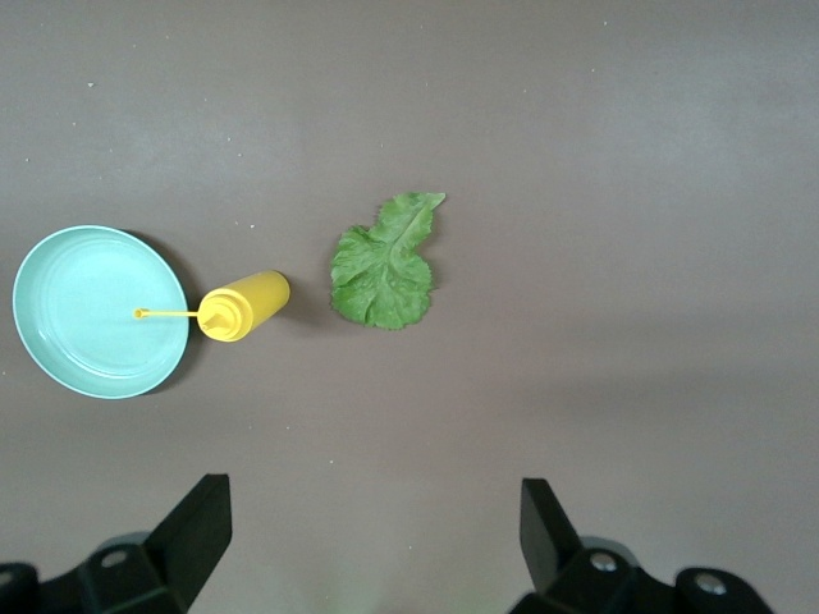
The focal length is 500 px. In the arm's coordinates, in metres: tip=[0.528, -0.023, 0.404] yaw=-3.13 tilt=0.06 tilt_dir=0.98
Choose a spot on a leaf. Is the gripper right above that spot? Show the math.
Leaf: at (381, 280)
Going straight down, the gripper lands at: (411, 303)
Gap right in the image ≈ -0.033 m
Gap up in the image ≈ 0.026 m
Image right, in the arm's axes = (cos(yaw), sin(yaw)) = (cos(-3.13), sin(-3.13)) = (-1.000, -0.012)
Image up, in the arm's axes = (-sin(yaw), cos(yaw)) = (0.012, -1.000)
Move = gap right × image right + gap up × image up = -0.033 × (-1.000, -0.012) + 0.026 × (0.012, -1.000) = (0.033, -0.026) m
New position = tip + move = (0.528, -0.023) + (0.033, -0.026) = (0.561, -0.049) m
Distance to move = √(0.033² + (-0.026)²) = 0.042 m
Lined up (within 0.02 m)? 0.042 ≥ 0.02, so no
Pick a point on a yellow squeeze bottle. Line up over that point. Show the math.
Yellow squeeze bottle: at (234, 307)
Going straight down, the gripper lands at: (411, 303)
Gap right in the image ≈ -0.147 m
Gap up in the image ≈ 0.020 m
Image right, in the arm's axes = (cos(yaw), sin(yaw)) = (cos(-3.13), sin(-3.13)) = (-1.000, -0.012)
Image up, in the arm's axes = (-sin(yaw), cos(yaw)) = (0.012, -1.000)
Move = gap right × image right + gap up × image up = -0.147 × (-1.000, -0.012) + 0.020 × (0.012, -1.000) = (0.147, -0.018) m
New position = tip + move = (0.528, -0.023) + (0.147, -0.018) = (0.675, -0.041) m
Distance to move = √(0.147² + (-0.018)²) = 0.148 m
Lined up before moving (within 0.02 m)? 0.148 ≥ 0.02, so no
